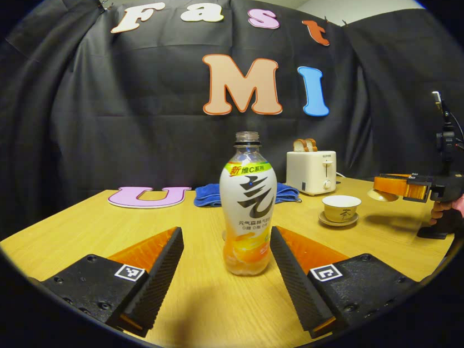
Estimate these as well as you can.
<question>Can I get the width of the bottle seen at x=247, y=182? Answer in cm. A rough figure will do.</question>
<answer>5</answer>
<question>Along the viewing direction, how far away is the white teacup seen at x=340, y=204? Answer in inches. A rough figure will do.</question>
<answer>13</answer>
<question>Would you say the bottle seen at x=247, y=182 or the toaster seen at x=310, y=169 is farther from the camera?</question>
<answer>toaster</answer>
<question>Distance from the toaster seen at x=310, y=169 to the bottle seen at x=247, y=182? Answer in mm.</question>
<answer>538</answer>
